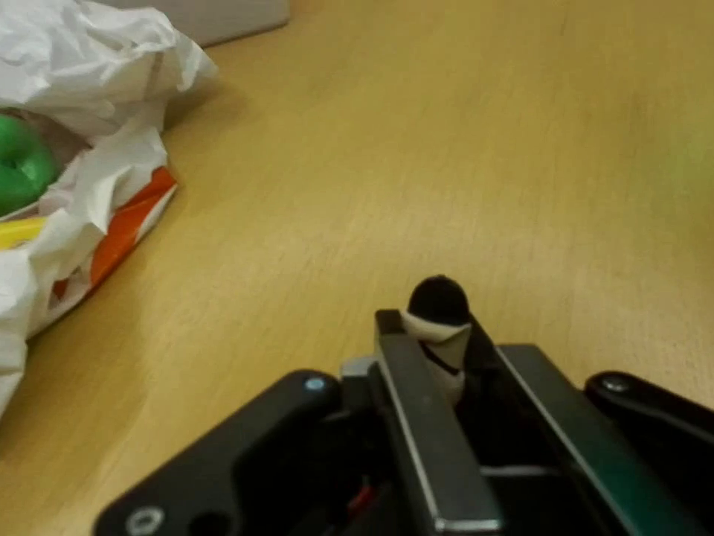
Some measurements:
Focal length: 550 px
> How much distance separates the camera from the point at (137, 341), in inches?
12.6in
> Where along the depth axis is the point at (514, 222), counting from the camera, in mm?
355mm
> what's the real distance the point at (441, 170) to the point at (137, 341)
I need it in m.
0.235m
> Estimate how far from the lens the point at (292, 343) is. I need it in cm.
30.8cm
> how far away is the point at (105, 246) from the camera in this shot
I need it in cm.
35.5cm
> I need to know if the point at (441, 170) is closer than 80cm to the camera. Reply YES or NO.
YES
